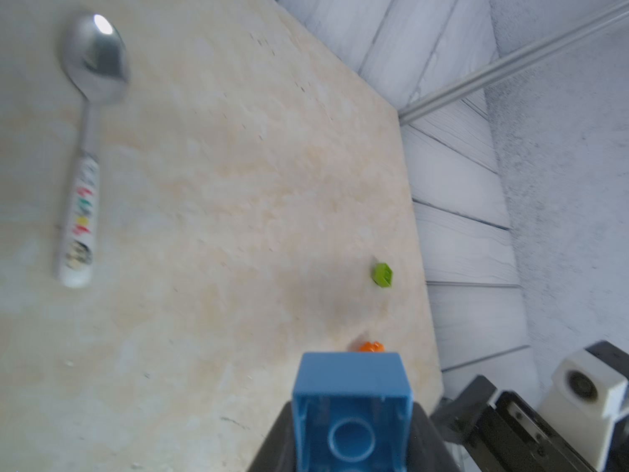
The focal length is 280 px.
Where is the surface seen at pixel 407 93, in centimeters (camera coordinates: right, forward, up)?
(23.0, 67.8, 32.2)

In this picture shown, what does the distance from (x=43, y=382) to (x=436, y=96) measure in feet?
2.578

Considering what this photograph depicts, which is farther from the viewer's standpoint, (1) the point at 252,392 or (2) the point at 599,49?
(2) the point at 599,49

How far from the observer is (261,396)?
11.35 inches

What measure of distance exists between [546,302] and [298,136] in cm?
63.9

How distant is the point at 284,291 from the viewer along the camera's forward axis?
34.2cm

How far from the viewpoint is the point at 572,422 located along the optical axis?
17.8cm

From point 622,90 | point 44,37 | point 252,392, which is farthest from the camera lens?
point 622,90

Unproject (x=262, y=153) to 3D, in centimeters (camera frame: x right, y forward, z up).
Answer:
(-6.1, 36.0, 9.4)

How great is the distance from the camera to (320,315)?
0.382m

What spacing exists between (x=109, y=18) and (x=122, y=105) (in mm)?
70

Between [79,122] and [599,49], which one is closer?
[79,122]

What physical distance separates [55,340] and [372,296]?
40.8 cm

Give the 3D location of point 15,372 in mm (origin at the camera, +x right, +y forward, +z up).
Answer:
(-169, 177, -73)

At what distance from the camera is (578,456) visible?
17.8 centimetres

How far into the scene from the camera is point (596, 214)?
0.534 meters

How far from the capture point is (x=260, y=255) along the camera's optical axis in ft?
1.070

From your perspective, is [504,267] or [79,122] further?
[504,267]

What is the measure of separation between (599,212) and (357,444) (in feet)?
2.456

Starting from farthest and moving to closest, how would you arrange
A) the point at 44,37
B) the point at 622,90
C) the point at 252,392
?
the point at 622,90
the point at 252,392
the point at 44,37

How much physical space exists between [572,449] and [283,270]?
30.1 centimetres

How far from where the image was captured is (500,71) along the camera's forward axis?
0.605 meters

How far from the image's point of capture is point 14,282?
0.185m
